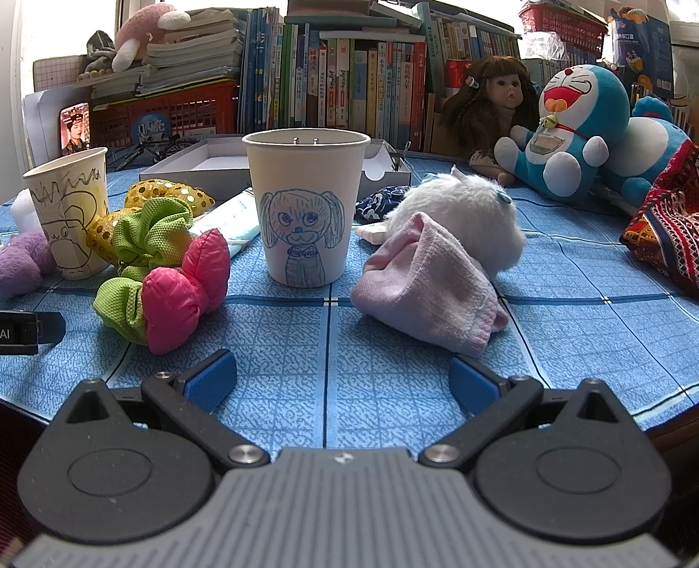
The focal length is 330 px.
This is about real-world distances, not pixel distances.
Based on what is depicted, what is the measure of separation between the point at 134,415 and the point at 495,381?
0.109m

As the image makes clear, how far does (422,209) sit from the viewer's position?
0.634 ft

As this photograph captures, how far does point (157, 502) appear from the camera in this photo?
3.9 cm

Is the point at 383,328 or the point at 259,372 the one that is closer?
the point at 259,372

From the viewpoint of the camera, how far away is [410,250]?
170mm

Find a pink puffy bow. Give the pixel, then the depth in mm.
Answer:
(187, 289), 146 mm

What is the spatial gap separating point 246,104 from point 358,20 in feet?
0.910

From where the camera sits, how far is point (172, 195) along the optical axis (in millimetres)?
246

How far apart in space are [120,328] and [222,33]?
1.959 ft

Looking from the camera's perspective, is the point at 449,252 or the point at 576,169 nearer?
the point at 449,252

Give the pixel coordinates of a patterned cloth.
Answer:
(669, 233)

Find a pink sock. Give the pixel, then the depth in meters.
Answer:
(432, 284), 0.159 meters

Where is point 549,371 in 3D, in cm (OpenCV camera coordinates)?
(10.8, 4.8, 15.4)

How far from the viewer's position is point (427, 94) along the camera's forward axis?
0.567 m

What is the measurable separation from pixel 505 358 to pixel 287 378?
0.112 metres

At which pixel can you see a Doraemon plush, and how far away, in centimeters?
(569, 129), 36.6 centimeters

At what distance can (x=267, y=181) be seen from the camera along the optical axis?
176mm

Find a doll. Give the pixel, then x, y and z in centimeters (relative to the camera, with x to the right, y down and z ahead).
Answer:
(492, 104), at (25.1, -31.0, 48.6)

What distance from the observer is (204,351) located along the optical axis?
0.158 meters

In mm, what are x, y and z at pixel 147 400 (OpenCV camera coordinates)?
(-54, 32, 75)

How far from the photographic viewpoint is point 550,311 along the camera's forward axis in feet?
0.651

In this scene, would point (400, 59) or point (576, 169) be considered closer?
point (576, 169)

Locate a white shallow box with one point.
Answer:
[206, 164]
